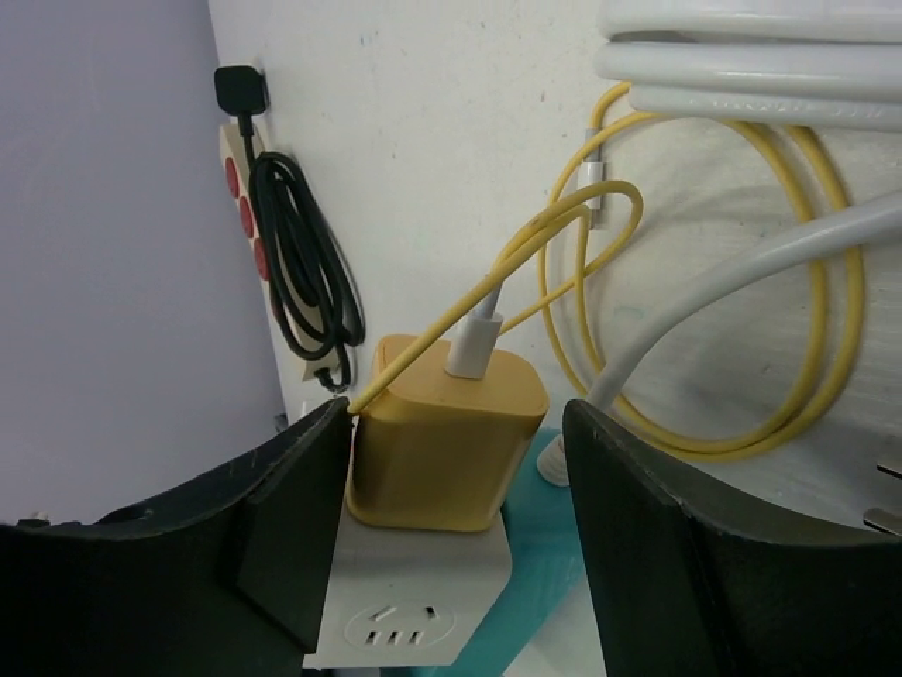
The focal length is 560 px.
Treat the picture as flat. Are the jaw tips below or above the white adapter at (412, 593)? Above.
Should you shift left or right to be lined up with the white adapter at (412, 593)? Left.
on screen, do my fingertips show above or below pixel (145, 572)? Above.
